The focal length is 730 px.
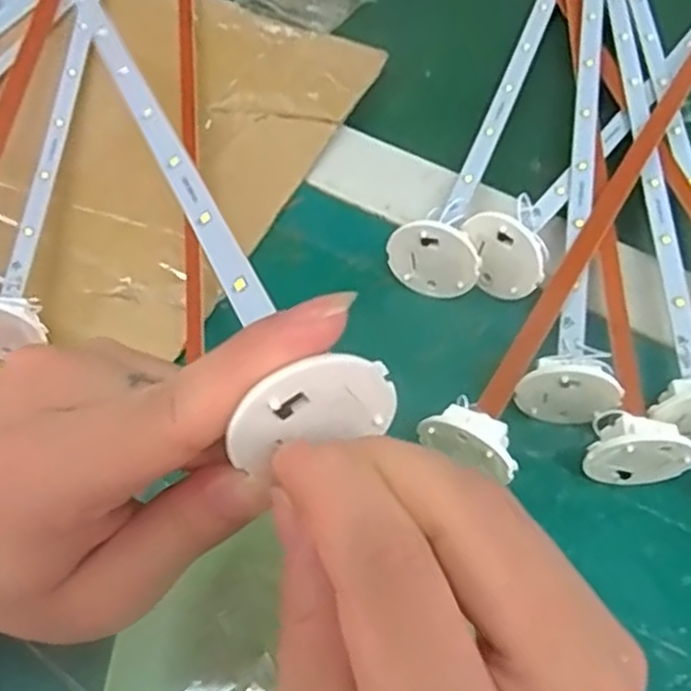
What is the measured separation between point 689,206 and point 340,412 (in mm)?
245

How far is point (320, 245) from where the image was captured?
1.112 ft

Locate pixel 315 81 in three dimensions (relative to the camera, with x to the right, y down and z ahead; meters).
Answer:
(-0.015, -0.125, 0.381)

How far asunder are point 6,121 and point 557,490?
30.6cm

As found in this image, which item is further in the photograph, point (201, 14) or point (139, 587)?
point (201, 14)

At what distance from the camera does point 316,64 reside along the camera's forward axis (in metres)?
0.390

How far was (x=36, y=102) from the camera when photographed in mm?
370

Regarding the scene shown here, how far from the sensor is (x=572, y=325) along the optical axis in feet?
0.978

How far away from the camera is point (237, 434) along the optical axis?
153 mm

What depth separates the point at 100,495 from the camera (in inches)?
6.08

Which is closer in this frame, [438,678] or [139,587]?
[438,678]

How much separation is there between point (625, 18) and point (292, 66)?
0.174 metres

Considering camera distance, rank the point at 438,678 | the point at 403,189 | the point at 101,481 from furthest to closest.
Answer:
the point at 403,189, the point at 101,481, the point at 438,678

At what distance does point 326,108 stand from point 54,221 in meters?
0.139

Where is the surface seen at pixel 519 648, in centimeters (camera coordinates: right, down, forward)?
(3.1, 5.3, 12.2)

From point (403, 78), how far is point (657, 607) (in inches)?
11.03

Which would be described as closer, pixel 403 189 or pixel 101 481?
pixel 101 481

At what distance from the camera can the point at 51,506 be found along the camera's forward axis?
153 millimetres

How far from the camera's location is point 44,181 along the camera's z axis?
347 millimetres

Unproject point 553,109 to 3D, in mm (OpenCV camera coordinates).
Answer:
(101, -111, 378)

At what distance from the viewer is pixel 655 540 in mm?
271

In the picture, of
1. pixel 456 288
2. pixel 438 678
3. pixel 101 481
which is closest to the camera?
pixel 438 678

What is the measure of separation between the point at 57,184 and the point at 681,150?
0.947ft
